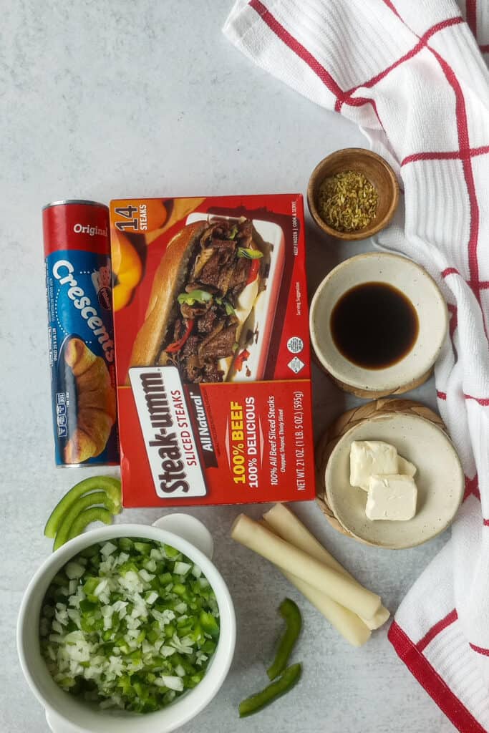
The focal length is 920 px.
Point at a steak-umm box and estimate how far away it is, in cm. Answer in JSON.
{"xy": [212, 350], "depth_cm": 69.8}
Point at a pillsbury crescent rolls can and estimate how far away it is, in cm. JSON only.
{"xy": [80, 333], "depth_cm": 70.0}
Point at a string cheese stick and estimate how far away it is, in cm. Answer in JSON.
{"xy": [304, 567], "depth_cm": 72.9}
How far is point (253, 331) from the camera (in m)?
0.697
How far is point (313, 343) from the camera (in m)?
0.689
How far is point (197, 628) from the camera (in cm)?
69.8
